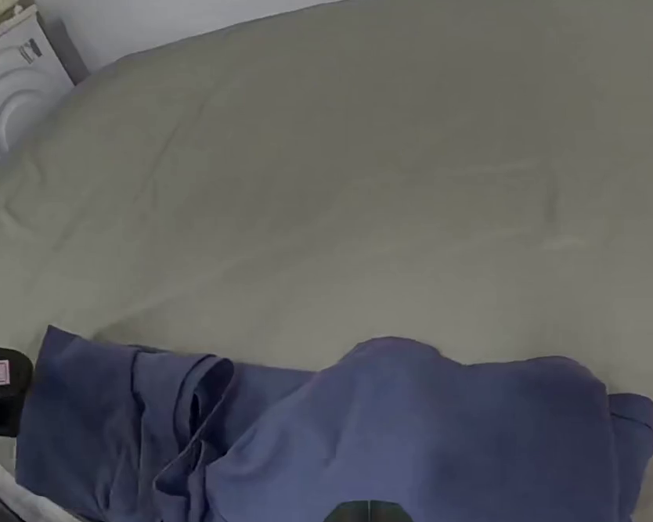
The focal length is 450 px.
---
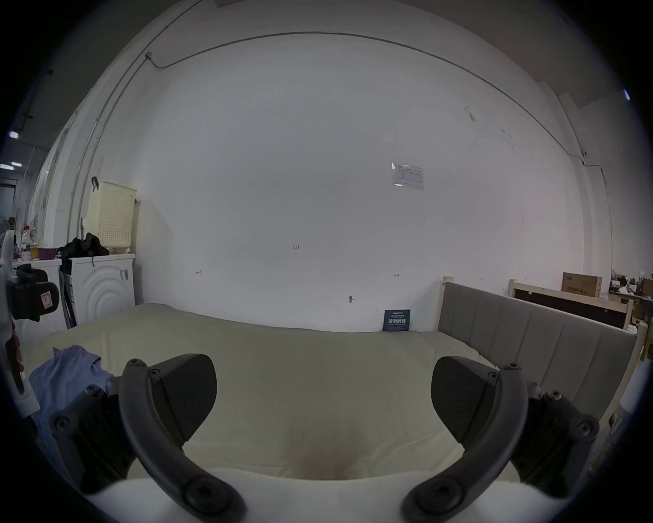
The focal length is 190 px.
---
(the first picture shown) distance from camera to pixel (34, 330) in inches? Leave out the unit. 17.3
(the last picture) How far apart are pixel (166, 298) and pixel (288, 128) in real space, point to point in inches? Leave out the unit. 57.7
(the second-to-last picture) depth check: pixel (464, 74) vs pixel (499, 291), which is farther pixel (464, 74)
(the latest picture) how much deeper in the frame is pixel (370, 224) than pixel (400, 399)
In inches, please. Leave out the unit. 25.0
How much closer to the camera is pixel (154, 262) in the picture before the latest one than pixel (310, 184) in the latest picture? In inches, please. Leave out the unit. 25.6
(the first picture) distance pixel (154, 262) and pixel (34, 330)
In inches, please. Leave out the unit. 6.8
